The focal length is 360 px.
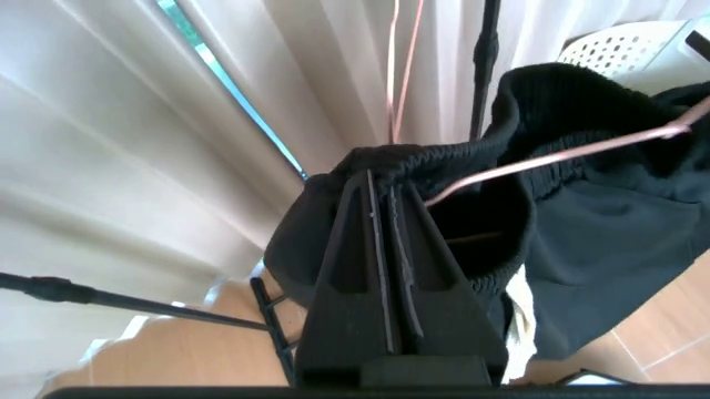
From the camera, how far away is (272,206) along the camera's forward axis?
109.4cm

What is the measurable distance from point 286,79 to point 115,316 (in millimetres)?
1037

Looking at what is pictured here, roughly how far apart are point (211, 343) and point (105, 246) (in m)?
0.63

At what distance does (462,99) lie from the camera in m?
1.09

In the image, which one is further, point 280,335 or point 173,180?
point 280,335

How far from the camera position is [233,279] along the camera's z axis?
134.7cm

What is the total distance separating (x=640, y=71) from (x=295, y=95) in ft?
3.64

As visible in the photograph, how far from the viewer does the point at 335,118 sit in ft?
2.98

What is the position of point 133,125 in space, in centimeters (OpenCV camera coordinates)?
(-37.8, -13.0, 62.6)

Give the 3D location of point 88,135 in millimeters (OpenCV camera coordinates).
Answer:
(-436, -107, 596)

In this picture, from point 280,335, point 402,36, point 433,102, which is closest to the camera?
point 402,36

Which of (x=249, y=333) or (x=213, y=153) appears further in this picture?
(x=249, y=333)

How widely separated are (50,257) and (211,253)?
39.4 cm

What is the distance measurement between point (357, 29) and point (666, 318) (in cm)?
113.1

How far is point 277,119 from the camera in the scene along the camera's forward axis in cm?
74.5

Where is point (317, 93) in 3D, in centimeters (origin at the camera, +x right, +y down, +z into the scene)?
(-7.6, -24.3, 82.4)

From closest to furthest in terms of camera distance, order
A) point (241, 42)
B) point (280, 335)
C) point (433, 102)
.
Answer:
point (241, 42) < point (433, 102) < point (280, 335)

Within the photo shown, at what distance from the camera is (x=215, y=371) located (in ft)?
4.16

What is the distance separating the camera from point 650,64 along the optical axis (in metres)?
1.10

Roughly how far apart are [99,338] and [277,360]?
66.3cm

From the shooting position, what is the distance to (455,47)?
2.928 ft

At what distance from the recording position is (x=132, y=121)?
620mm
